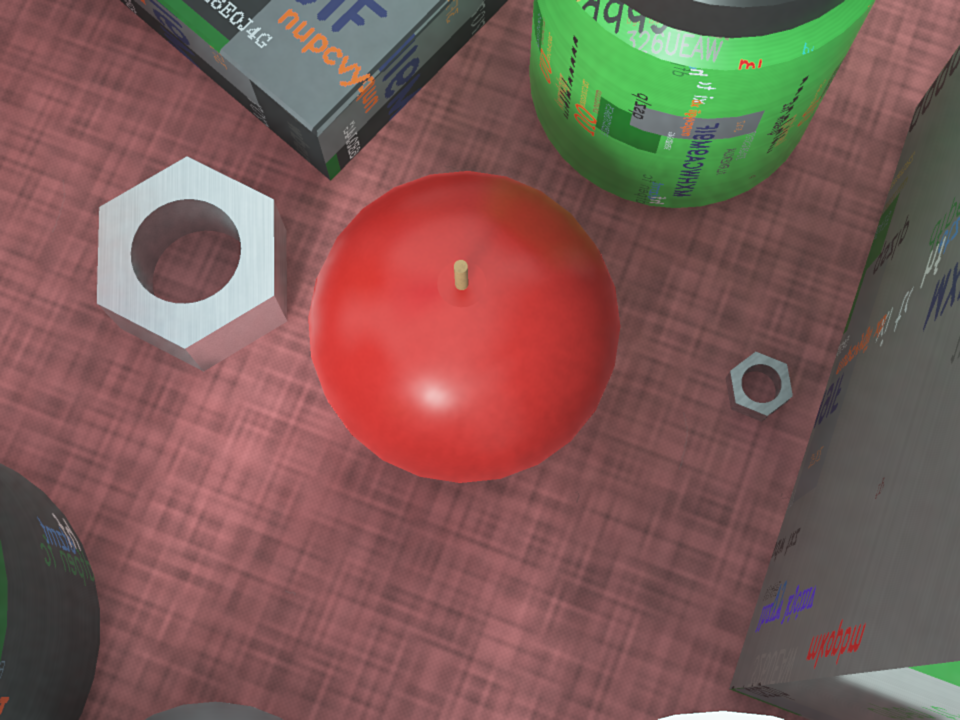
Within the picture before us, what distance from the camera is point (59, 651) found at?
0.875ft

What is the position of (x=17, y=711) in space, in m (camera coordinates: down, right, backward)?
(0.064, -0.084, -0.250)

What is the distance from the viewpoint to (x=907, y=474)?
20.5cm

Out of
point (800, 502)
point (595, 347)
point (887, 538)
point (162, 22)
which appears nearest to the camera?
point (887, 538)

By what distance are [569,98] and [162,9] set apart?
97 mm

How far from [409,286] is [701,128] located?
6.8 cm

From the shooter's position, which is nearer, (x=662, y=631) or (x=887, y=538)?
(x=887, y=538)

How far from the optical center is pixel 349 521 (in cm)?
30.6

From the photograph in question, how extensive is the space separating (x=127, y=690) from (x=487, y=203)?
0.432ft

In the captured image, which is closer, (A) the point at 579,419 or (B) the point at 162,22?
(A) the point at 579,419

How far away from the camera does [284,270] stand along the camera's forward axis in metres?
0.316

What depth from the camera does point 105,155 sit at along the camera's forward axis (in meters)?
0.328

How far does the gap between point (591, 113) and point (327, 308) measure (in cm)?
7.0

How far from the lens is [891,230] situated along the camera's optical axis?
300mm

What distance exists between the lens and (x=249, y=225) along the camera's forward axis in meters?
0.302

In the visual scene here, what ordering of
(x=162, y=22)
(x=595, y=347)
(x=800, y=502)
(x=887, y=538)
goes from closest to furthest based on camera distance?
(x=887, y=538) → (x=595, y=347) → (x=800, y=502) → (x=162, y=22)

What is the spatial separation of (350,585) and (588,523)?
0.054 m

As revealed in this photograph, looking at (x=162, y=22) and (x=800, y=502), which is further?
(x=162, y=22)

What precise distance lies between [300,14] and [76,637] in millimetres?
143

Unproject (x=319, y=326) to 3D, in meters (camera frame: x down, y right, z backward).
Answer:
(-0.007, -0.032, -0.272)

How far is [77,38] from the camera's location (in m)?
0.336

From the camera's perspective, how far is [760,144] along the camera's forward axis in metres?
0.290

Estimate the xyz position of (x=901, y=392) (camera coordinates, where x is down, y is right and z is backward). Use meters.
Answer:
(0.005, 0.071, -0.230)
